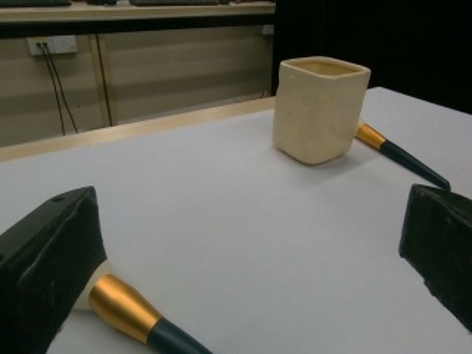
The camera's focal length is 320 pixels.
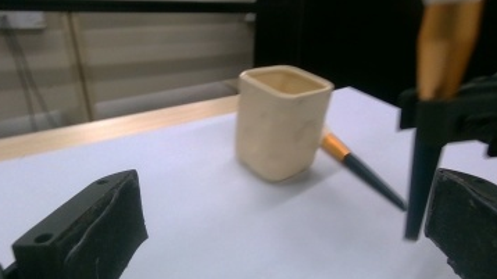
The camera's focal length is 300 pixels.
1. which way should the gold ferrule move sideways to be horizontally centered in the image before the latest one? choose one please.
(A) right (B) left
(A) right
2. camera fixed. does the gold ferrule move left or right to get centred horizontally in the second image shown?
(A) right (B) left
(B) left
